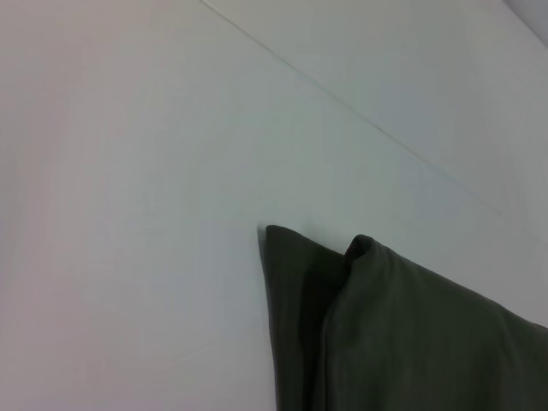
Work out how far pixel <110, 162> is from the camera's viewpoint. (in centimetres)
~21.6 cm.
Work out how far pixel <450, 21> is from the camera's viewpoint. (in centimetres)
~65.8 cm.
Work out how far pixel <380, 79> is from the camera's viewpoint. (in centimetres)
~43.6 cm.
Work out how far pixel <521, 154> is from the camera's viewpoint. (in centimetres)
~58.3 cm.
Work out how far pixel <507, 186> is from the camera's viewpoint. (in centimetres)
~50.7 cm.
Work out how far pixel <45, 159> is from the camera's viewpoint. (in centimetres)
~19.8 cm.
How far away from the viewer does pixel <358, 140> sit in centimetres?
~36.1 cm.
